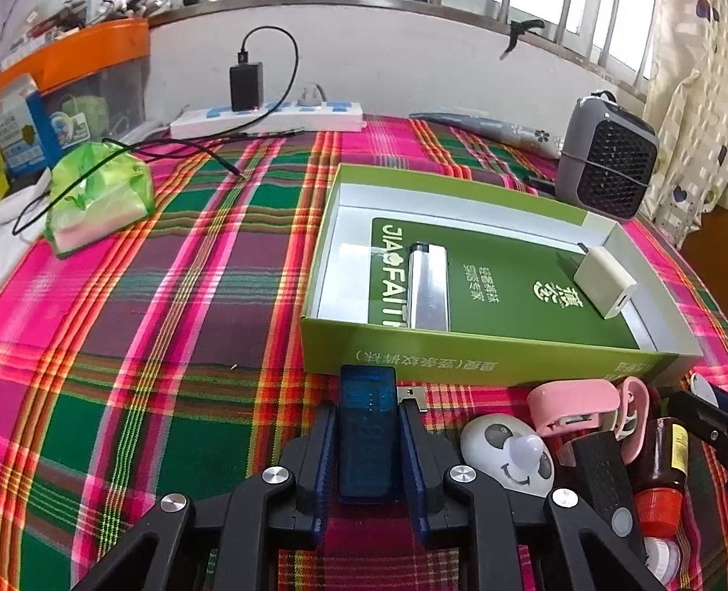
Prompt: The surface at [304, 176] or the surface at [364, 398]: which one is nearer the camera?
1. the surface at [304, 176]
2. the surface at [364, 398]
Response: 2

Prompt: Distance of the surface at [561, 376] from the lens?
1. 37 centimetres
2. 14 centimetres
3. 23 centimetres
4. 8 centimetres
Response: 2

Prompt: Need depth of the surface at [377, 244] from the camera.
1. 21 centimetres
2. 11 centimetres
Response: 1

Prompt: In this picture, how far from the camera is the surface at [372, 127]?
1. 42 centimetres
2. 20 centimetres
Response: 1

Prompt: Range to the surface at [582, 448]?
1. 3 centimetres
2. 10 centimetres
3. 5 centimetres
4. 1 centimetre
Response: 2

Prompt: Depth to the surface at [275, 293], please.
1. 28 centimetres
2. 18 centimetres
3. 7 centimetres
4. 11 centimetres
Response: 2

